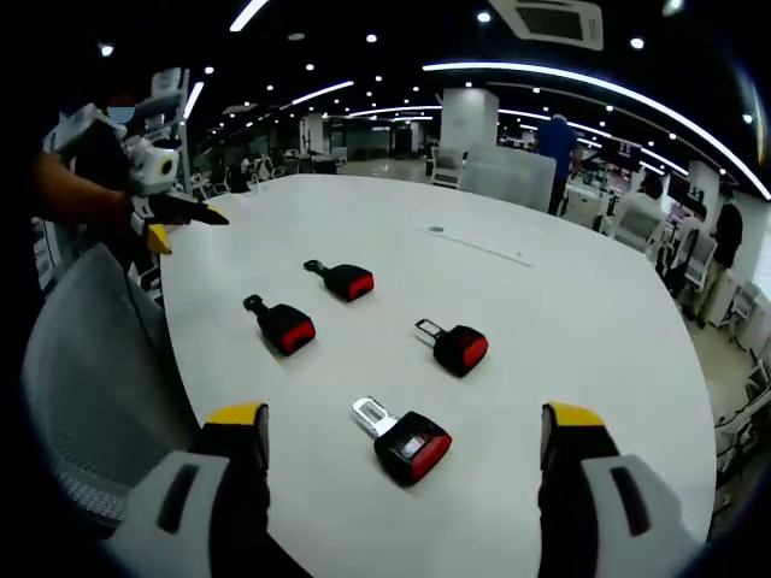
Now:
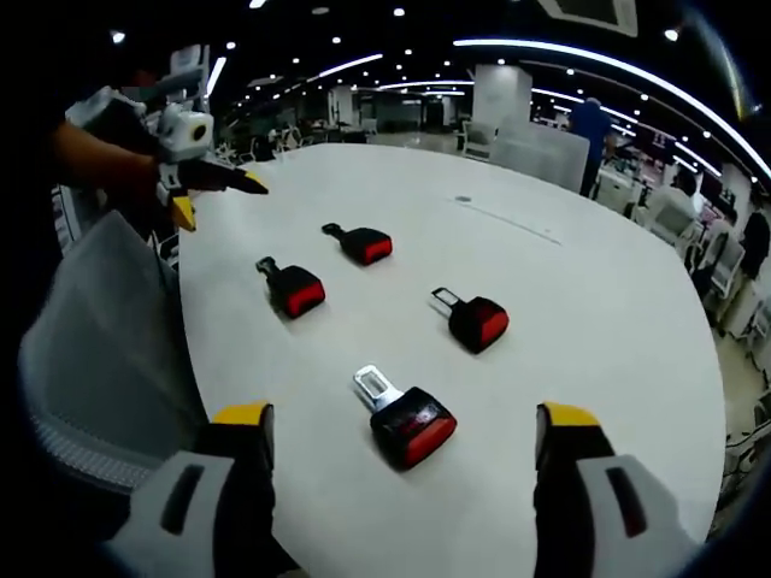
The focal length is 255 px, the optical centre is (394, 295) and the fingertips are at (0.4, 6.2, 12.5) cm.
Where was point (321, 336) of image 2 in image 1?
[314, 372]
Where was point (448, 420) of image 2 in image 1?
[445, 437]
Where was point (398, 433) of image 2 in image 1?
[401, 453]
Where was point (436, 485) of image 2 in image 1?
[437, 498]
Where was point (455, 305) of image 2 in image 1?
[438, 334]
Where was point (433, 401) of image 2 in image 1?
[429, 422]
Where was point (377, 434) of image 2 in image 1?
[381, 456]
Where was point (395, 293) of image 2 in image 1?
[380, 326]
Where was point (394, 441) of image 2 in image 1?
[398, 460]
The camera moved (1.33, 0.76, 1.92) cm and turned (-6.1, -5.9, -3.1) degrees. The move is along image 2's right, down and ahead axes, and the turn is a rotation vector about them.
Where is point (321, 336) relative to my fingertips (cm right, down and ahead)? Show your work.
In image 1: (314, 372)
Lens distortion: too large to triangulate
Depth: about 24.5 cm
Right of the camera: about -7.3 cm
Down from the camera: about 4.1 cm
Offset = (right, down, depth) - fingertips = (-7.3, 4.1, 24.5) - (0.4, 6.2, 12.5) = (-7.7, -2.1, 12.0) cm
Between the fingers? no
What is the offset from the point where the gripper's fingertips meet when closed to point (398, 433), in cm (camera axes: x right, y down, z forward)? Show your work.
In image 1: (401, 453)
Lens distortion: large, but it has little effect on this depth
With the camera's turn undone = (401, 453) rotated by (6.1, 5.9, 3.1) degrees = (419, 419)
Parallax in x = 419 - 398 = 21 px
Pixels from centre = 419 - 394 = 25 px
Depth = (focal length * move right - pixels from centre * move ahead) / parallax = (255 * 1.33 - 25 * 1.92) / 21 = (339.15 - 48) / 21 = 291.15 / 21 = 13.9 cm
Right of the camera: about 0.2 cm
Down from the camera: about 8.4 cm
Offset = (right, down, depth) - fingertips = (0.2, 8.4, 13.9) - (0.4, 6.2, 12.5) = (-0.2, 2.2, 1.4) cm
Between the fingers? no
